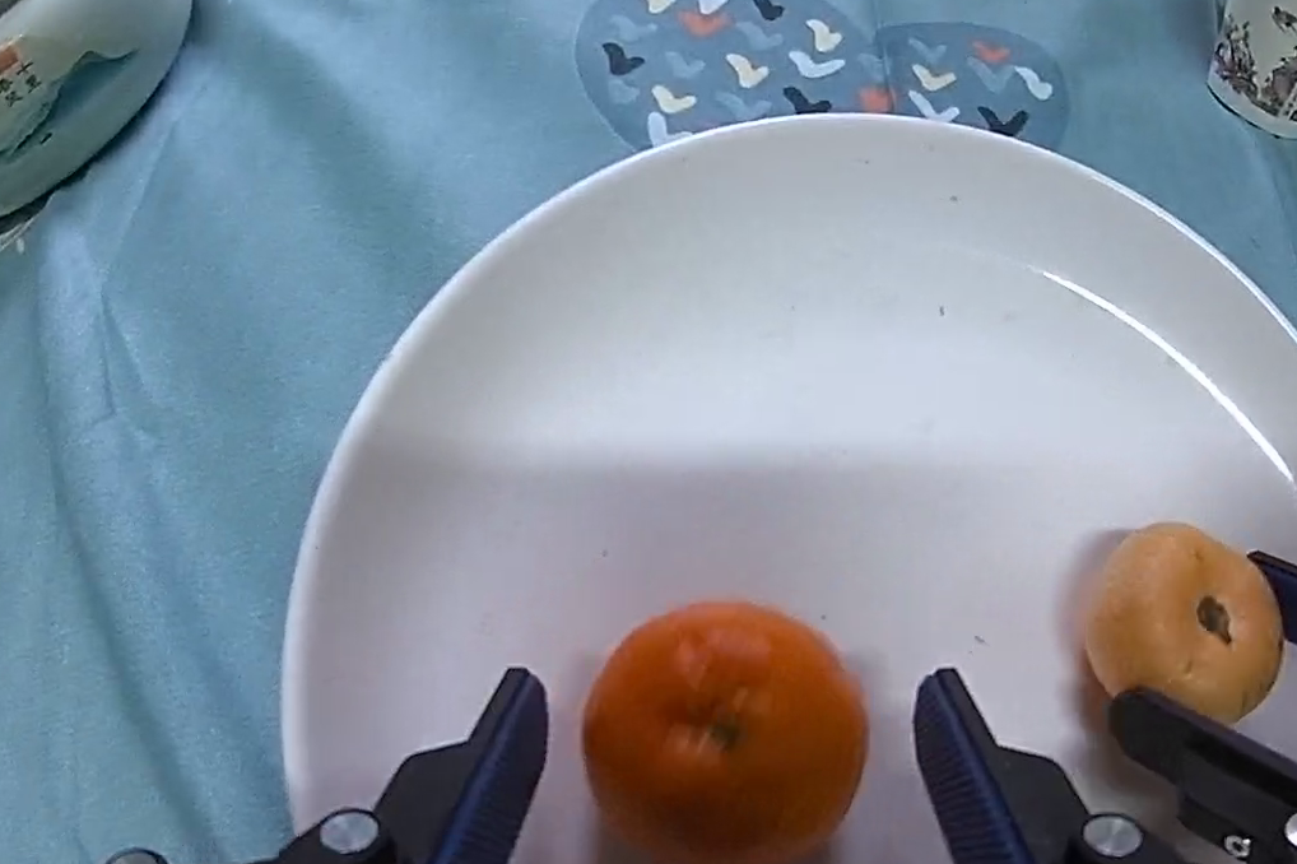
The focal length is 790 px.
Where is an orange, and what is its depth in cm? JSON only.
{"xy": [725, 757], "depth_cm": 10.7}
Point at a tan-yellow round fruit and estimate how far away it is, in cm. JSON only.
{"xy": [1175, 617], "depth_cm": 13.2}
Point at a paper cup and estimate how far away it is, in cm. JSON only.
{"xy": [1296, 31], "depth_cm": 20.9}
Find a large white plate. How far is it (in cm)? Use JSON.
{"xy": [856, 286], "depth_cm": 17.8}
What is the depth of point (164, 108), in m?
0.192
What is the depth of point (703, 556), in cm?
15.6
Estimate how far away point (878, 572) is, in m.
0.159
